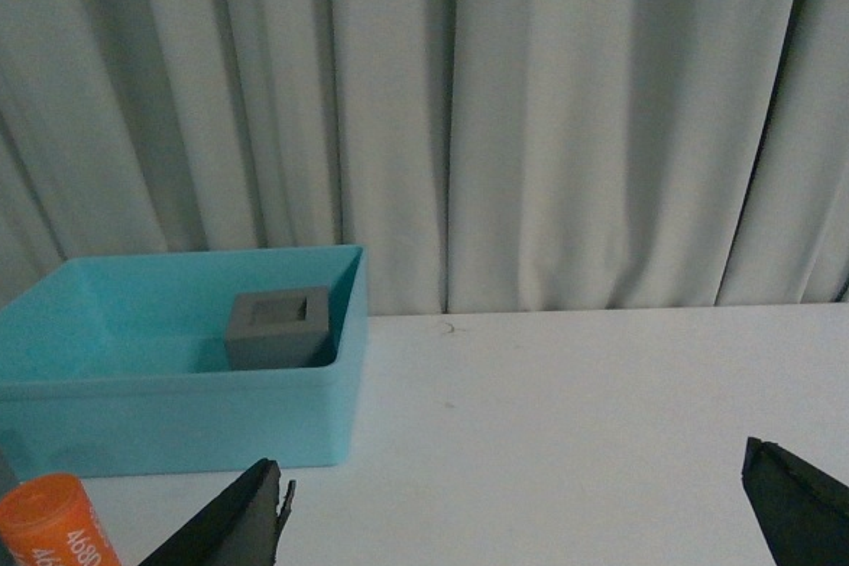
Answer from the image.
Which way, right or left, would I slide the gripper in a photo edit to move it toward the gray cube at (276, 327)? Answer: left
If the robot visits the orange cylinder at (45, 521) first and then the gray cube at (276, 327), which way does it travel between them, left or right? Answer: right
First claim: the orange cylinder at (45, 521) is not nearer the camera than the gray cube at (276, 327). Second claim: the gray cube at (276, 327) is not nearer the camera than the orange cylinder at (45, 521). Which is mistaken, the second claim or the first claim? Answer: the first claim
Would `dist(the orange cylinder at (45, 521)) > dist(the gray cube at (276, 327))` evaluate to true, with dist measured from the camera? Answer: no
